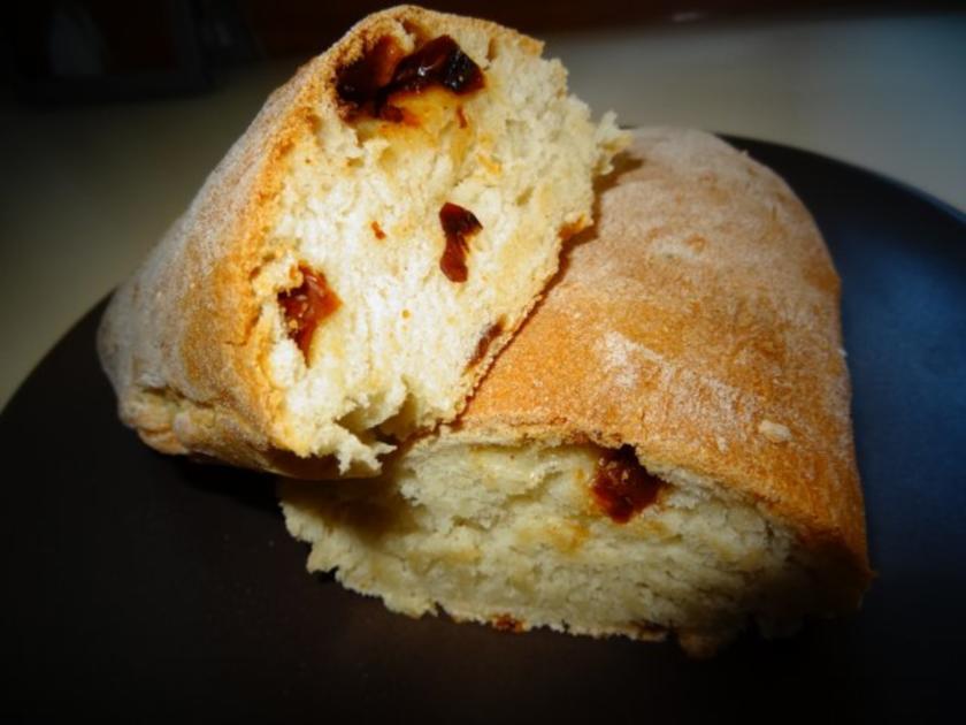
Tell me the distance between the sun-dried tomato piece at (405, 76) and pixel (605, 494). In centimeters, please. Answer in a sentence.
The distance is about 6.9 centimeters.
Report the depth value at the sun-dried tomato piece at (405, 76). In centimeters, please. Tell me briefly.
Roughly 14.7 centimeters from the viewpoint.
Range to pixel (718, 510) (centimeters)? Answer in a sentence.
Its depth is about 14.5 centimeters.
How far does the camera sit from pixel (627, 531) (centimeters)? Tell me briefly.
Somewhere near 15.3 centimeters.
How far back from the lens is pixel (605, 494) (centimeters)? Tell me briefly.
Close to 15.0 centimeters.
What's the straight distance from pixel (477, 282) over to pixel (627, 531) (centimeters)? Tell me briefly.
Just about 4.5 centimeters.
